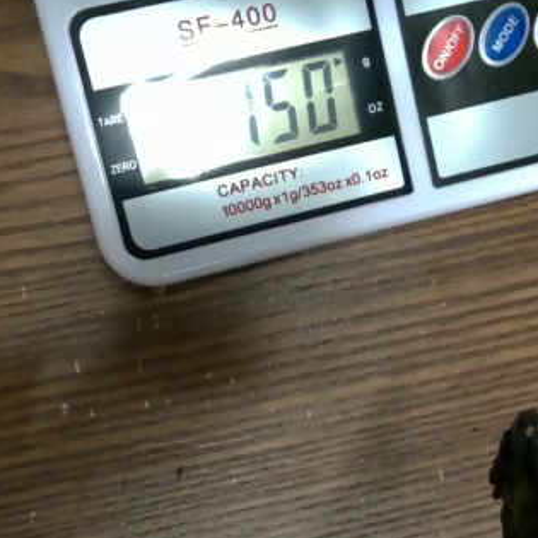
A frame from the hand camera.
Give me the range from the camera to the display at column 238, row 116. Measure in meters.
0.13 meters.
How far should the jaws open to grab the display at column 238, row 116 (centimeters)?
2 centimeters.
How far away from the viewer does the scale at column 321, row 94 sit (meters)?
0.13 meters.
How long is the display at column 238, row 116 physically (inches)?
2 inches.
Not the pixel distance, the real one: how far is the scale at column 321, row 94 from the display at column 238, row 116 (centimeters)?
2 centimeters.
